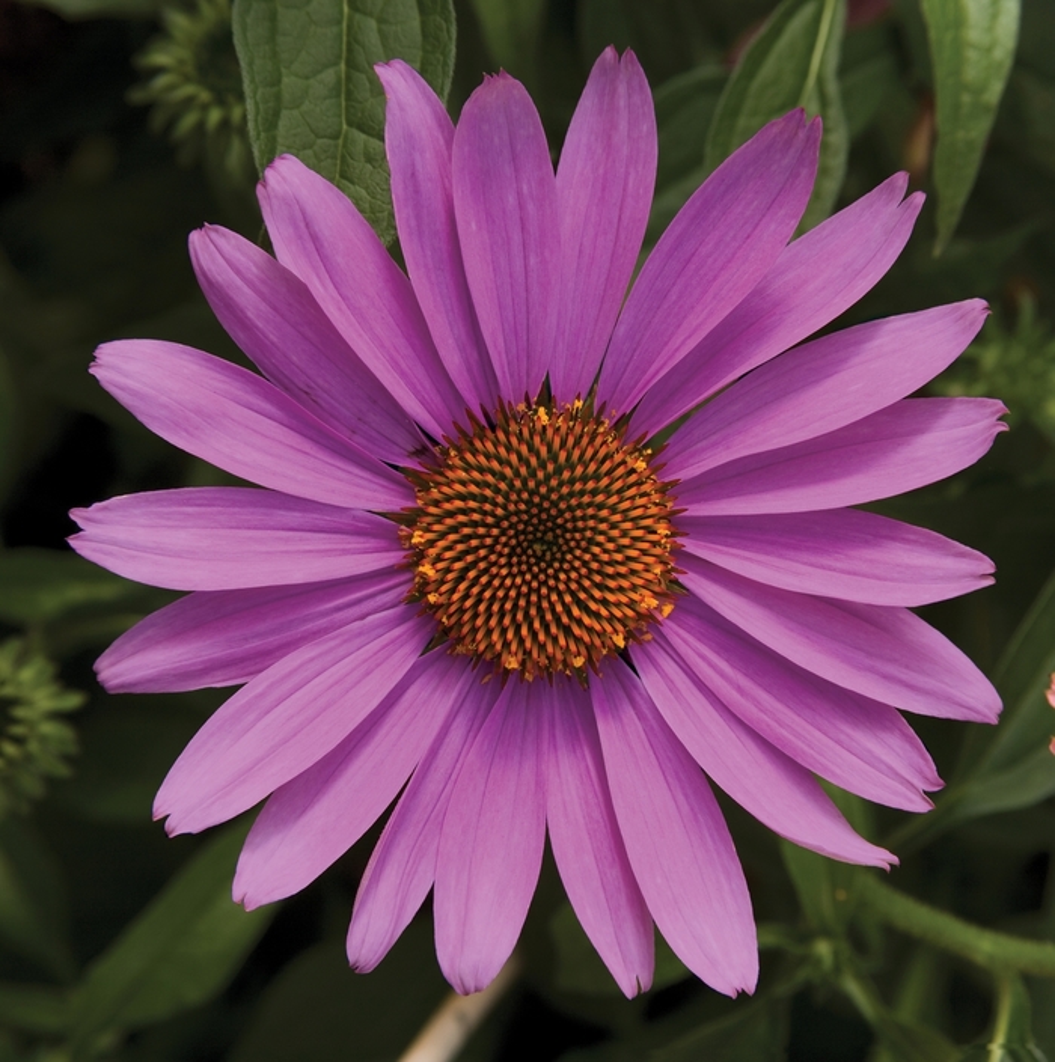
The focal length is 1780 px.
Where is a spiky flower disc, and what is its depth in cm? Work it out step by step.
Pixel: (543, 540)
Edge pixels: (513, 407), (576, 672)
Apparent size = √((576 − 513)² + (672 − 407)²) = 272 px
Actual size ≈ 3.1 cm
Depth = focal length × actual size / apparent size = 1780 × 3.1 / 272 = 20.3 cm
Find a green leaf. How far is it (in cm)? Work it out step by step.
Pixel: (172, 948)
Edge pixels: (82, 1044), (247, 824)
Apparent size = √((247 − 82)² + (1044 − 824)²) = 275 px
Actual size ≈ 3.3 cm
Depth = focal length × actual size / apparent size = 1780 × 3.3 / 275 = 21.4 cm
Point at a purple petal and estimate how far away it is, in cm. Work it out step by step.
Pixel: (602, 214)
Edge pixels: (571, 398), (629, 51)
Apparent size = √((629 − 571)² + (398 − 51)²) = 352 px
Actual size ≈ 3.5 cm
Depth = focal length × actual size / apparent size = 1780 × 3.5 / 352 = 17.7 cm
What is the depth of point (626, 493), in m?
0.20
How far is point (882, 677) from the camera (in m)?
0.18
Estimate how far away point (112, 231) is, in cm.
25.6
